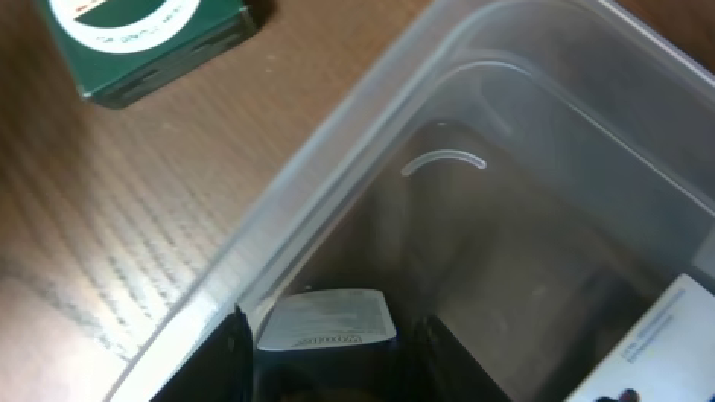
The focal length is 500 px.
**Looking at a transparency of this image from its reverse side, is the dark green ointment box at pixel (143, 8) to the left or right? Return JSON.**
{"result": "right"}

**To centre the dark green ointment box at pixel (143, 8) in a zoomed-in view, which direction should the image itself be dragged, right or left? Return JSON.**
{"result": "right"}

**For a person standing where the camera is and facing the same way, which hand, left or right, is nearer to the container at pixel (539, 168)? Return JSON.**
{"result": "right"}

